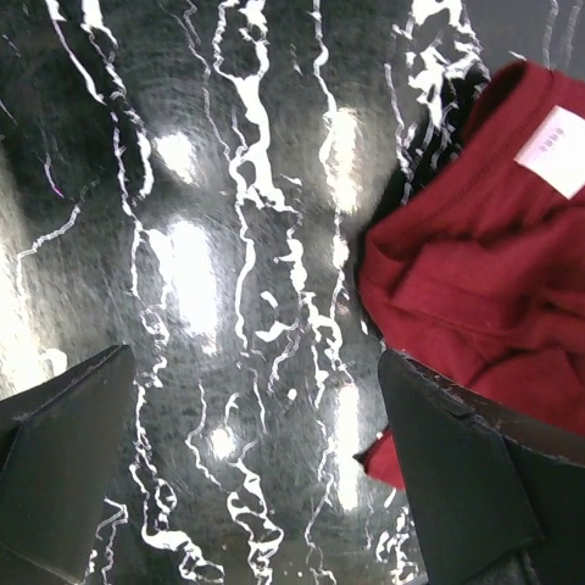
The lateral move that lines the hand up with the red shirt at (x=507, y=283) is 14.6 centimetres to the right.
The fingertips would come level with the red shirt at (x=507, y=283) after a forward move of 10.6 centimetres.
